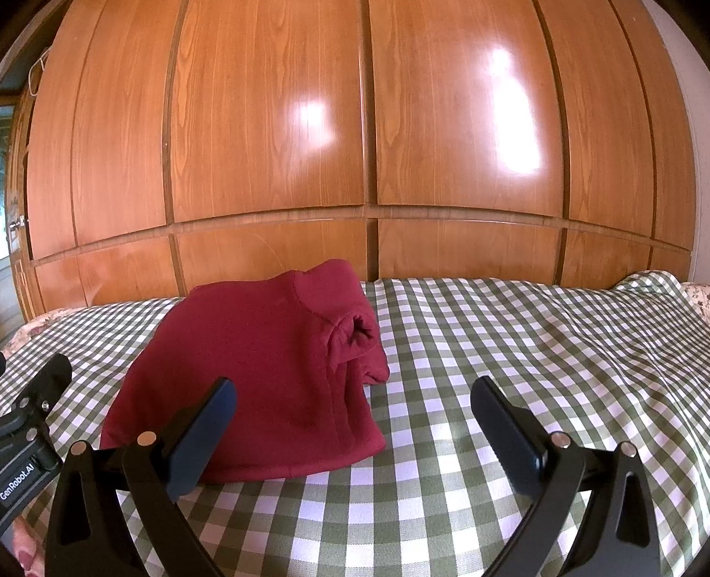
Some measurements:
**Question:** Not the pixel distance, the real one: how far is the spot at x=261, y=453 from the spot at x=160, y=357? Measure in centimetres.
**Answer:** 13.7 centimetres.

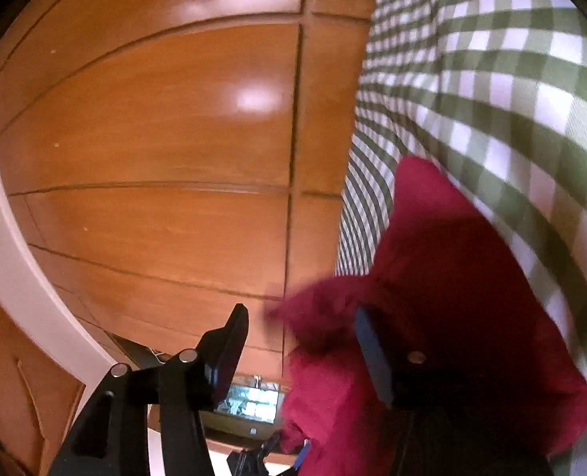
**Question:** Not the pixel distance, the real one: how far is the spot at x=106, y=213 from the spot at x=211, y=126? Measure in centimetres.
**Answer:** 51.5 centimetres.

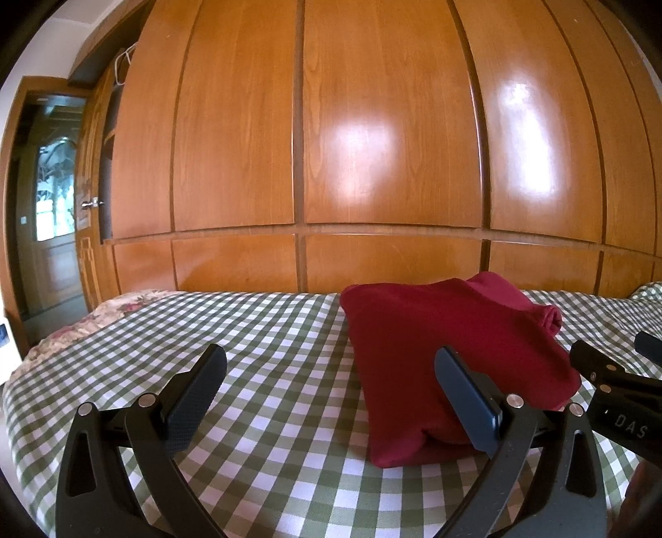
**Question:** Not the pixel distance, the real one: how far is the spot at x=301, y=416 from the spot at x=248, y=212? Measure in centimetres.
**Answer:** 46.6 centimetres.

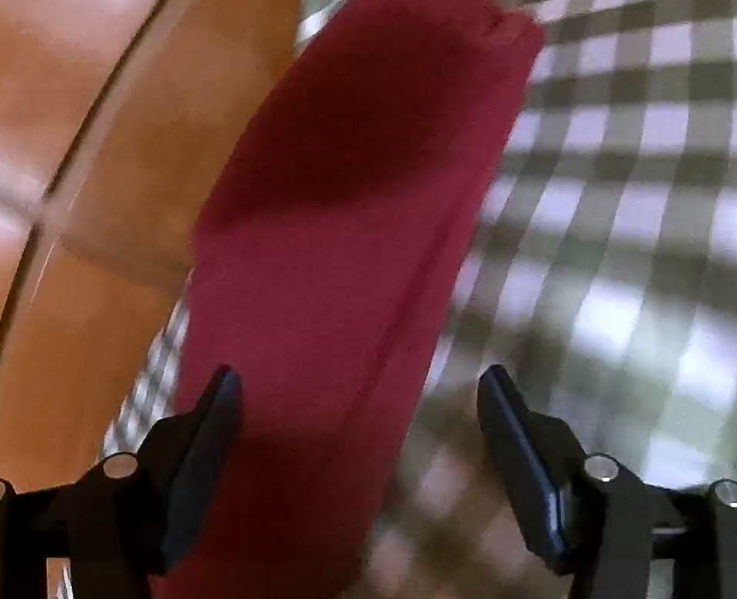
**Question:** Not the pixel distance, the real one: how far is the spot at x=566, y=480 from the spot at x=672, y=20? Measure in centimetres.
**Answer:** 13.8 centimetres.

